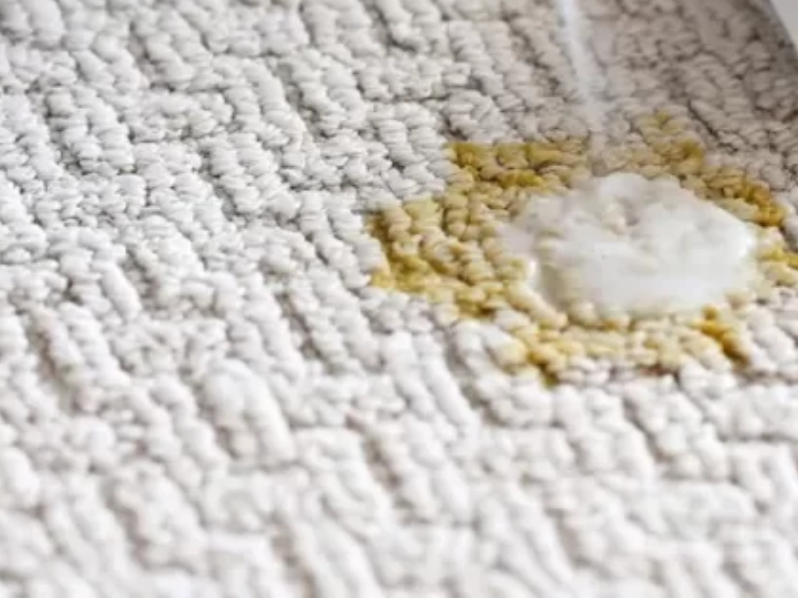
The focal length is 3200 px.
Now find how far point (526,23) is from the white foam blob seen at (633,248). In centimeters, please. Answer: 7.4 cm
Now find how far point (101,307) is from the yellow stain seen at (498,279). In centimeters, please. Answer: 8.1 cm
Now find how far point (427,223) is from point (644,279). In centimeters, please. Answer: 4.7 cm
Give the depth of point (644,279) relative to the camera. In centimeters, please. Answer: 65.8 cm
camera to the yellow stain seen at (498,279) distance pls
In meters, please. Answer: 0.657 m
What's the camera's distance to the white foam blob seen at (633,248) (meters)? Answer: 0.663 m
